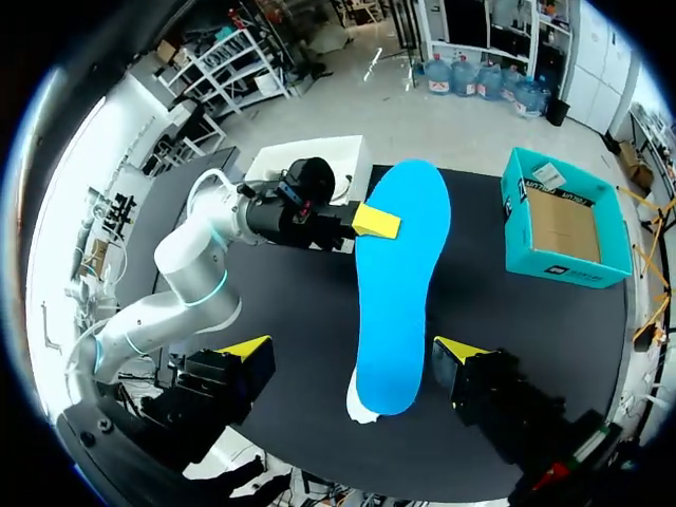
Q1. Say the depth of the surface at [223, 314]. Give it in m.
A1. ~0.304 meters

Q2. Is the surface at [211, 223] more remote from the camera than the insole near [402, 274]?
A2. yes

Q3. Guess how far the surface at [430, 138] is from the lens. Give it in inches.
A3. ~62.9 inches

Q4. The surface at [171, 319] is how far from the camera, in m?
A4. ~0.256 meters

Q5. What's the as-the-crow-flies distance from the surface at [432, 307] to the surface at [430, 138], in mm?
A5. ~1650 millimeters

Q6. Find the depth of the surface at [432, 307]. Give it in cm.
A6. ~49.7 centimeters

